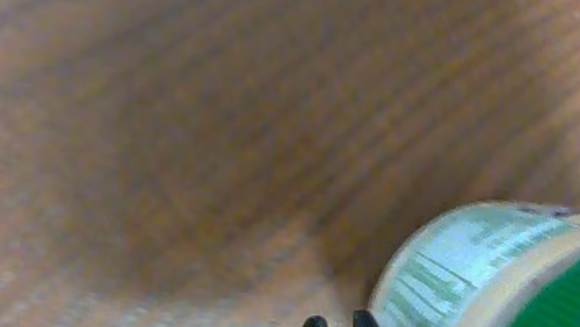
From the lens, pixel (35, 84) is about 12.8 cm away.
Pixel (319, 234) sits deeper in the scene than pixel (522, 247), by 4.5 cm.
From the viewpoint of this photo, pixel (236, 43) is 13.1 cm away.
